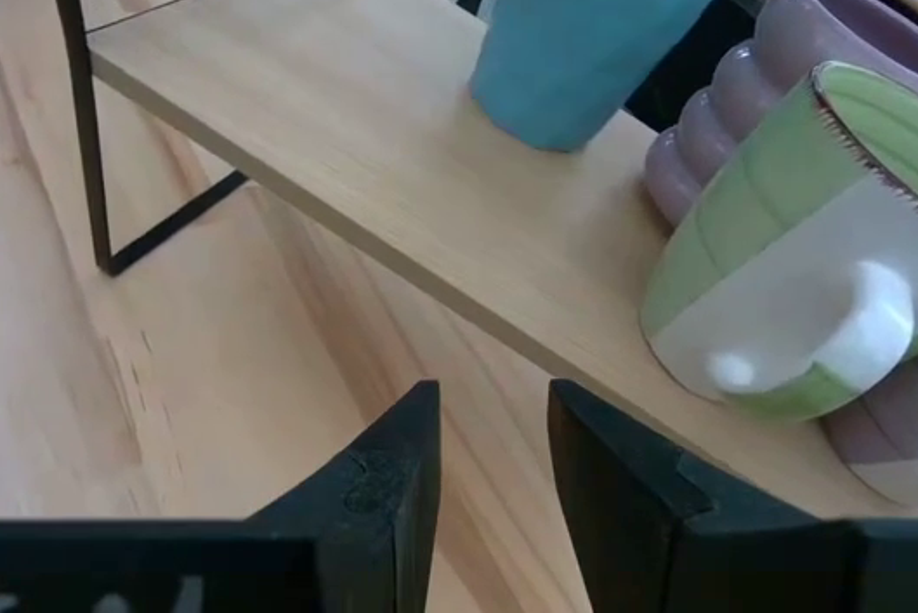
Prompt: If the gripper must move toward the green mug, should it shift right or left in the camera image?
Response: right

Prompt: If a right-to-left scan line sweeps across the photo, does it pass the gripper after or before the green mug?
Response: after

